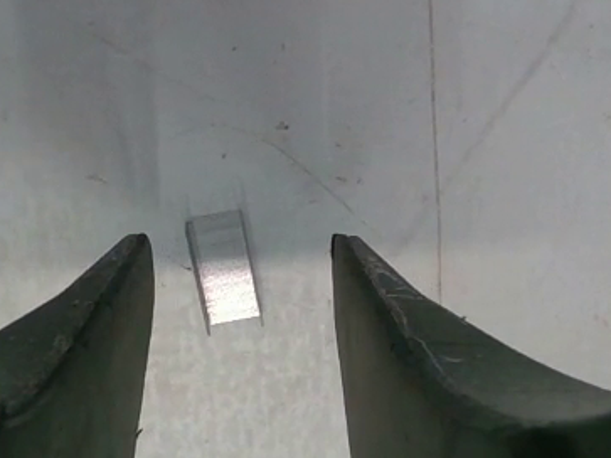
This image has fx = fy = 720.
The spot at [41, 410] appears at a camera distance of 7 cm.
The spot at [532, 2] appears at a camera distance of 15 cm.
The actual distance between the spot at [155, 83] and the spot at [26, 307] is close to 6 cm.
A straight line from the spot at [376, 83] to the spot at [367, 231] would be 3 cm long.
